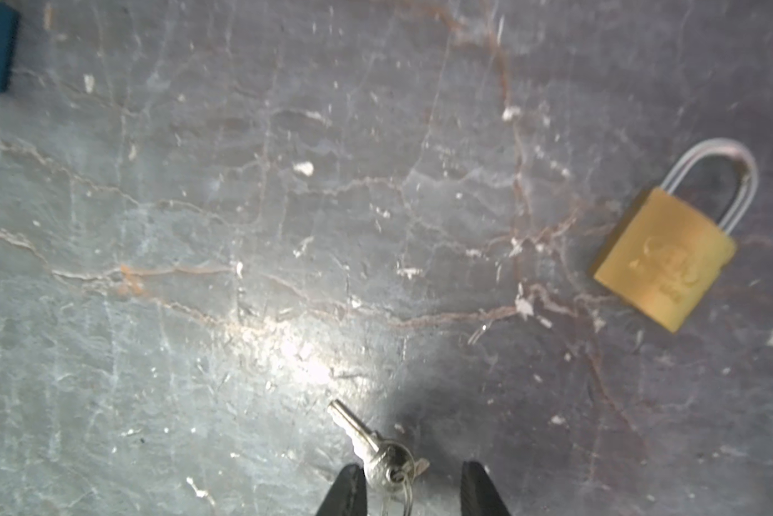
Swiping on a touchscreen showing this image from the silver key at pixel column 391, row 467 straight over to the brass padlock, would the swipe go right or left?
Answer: right
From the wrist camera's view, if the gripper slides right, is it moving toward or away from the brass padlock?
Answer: toward
